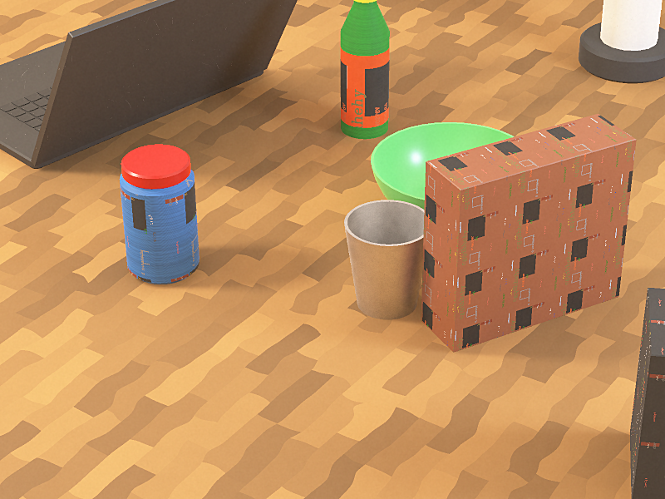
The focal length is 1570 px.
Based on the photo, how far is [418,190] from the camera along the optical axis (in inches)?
68.55

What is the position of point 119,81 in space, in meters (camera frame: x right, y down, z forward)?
(-0.240, -0.189, 1.767)

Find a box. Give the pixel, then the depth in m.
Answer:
[524,229], 1.464 m

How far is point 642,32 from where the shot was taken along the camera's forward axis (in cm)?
196.4

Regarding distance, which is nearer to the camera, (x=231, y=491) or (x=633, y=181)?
(x=231, y=491)

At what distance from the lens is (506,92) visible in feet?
6.423

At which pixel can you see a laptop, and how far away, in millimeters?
(132, 72), 1773 millimeters

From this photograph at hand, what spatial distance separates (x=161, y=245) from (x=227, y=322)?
10.4 centimetres

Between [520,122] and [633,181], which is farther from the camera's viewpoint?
[520,122]

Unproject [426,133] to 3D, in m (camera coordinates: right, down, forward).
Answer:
(0.105, -0.130, 1.754)

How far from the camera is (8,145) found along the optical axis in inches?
71.88

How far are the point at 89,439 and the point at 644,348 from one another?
49.1cm

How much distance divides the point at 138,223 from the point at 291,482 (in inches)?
13.78

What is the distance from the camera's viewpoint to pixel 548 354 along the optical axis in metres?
1.494

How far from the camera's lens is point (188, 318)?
1549 mm

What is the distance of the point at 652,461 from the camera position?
50.62 inches

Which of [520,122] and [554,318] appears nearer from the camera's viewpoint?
[554,318]

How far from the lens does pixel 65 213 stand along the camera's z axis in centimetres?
171.9

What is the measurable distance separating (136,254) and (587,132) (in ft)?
1.520
